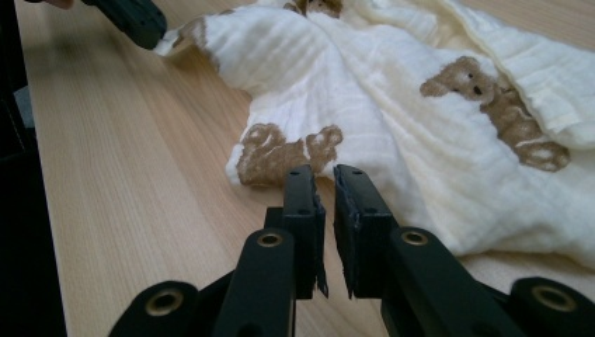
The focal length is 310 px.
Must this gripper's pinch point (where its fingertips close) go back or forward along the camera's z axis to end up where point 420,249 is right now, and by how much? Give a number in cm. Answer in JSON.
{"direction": "back", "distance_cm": 4.6}

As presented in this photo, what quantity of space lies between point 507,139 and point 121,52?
0.294 metres

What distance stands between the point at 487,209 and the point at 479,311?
89 millimetres

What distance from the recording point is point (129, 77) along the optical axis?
241 millimetres

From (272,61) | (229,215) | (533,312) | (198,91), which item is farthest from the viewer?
(198,91)

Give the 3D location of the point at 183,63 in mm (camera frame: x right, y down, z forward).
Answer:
(-88, -82, 236)

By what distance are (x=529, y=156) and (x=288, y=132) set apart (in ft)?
0.377

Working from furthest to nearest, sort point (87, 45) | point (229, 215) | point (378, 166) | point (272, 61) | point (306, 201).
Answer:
point (87, 45), point (272, 61), point (229, 215), point (378, 166), point (306, 201)

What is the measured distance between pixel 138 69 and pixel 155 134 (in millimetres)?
80

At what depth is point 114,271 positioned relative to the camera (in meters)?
0.154

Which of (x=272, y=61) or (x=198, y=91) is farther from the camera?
(x=198, y=91)

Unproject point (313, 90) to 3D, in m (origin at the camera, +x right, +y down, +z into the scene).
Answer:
(0.010, -0.044, 0.168)

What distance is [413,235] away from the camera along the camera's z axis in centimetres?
7.1

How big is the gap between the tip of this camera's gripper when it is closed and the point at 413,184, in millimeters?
41

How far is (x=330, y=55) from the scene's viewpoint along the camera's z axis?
0.564 feet

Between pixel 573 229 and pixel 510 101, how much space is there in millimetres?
67

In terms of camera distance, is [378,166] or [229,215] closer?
[378,166]

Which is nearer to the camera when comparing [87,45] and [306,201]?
[306,201]

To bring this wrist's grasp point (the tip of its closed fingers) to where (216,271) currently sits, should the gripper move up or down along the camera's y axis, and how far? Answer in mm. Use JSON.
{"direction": "down", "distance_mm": 40}

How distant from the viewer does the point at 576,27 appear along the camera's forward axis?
0.180 m

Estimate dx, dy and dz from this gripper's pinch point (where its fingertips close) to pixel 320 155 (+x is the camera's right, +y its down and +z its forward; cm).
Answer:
(0.1, -1.4, 1.8)

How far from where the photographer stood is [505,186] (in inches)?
4.98

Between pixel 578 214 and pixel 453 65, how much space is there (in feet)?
0.275

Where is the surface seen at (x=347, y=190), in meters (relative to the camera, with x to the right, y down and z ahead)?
(0.015, 0.006, 0.087)

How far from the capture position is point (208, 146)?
18.6 centimetres

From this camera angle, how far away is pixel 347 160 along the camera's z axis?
0.124 m

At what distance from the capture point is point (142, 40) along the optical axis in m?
0.202
